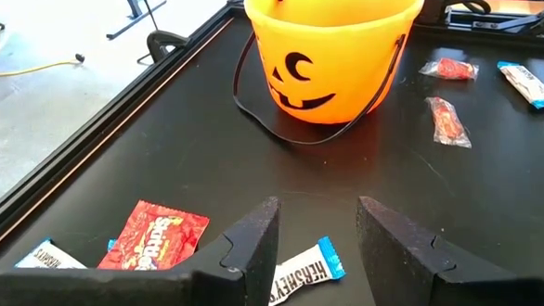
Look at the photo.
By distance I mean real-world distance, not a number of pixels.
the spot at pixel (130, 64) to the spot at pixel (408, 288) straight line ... 2489 millimeters
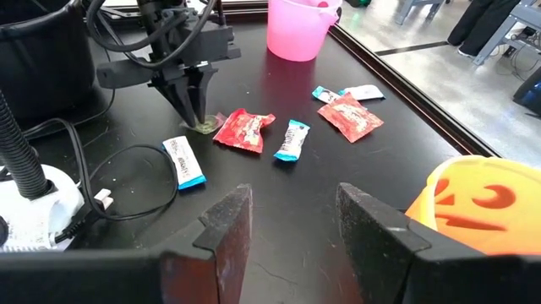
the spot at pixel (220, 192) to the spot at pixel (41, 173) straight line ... 176 millimeters
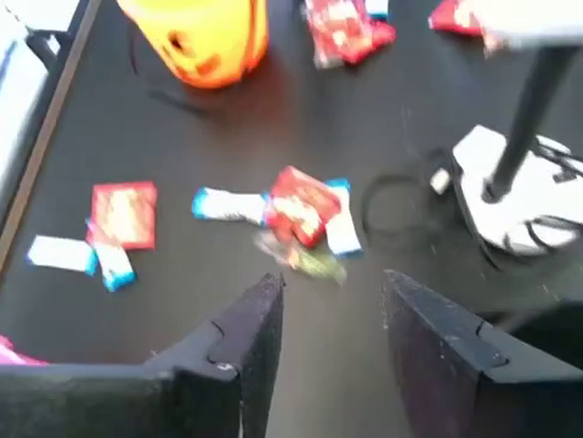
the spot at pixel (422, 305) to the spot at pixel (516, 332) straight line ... 228 millimeters
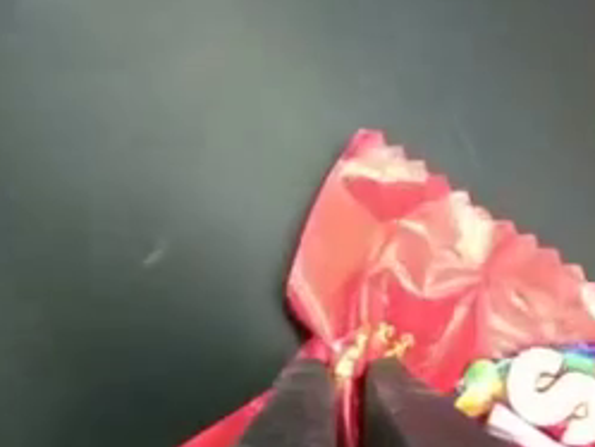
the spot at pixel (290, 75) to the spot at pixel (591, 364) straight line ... 62 millimeters
